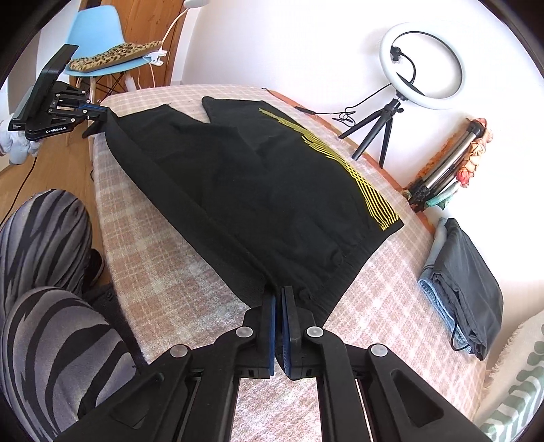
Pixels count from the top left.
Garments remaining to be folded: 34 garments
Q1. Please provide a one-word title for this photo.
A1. Laundry

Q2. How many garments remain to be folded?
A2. 34 garments

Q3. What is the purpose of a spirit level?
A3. A spirit level is used to check whether a surface is perfectly horizontal or vertical.

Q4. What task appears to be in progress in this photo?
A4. Two grippers appear to be spreading out or folding a garment.

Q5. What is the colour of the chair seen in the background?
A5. The chair is light blue.

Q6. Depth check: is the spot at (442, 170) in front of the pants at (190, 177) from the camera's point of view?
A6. No.

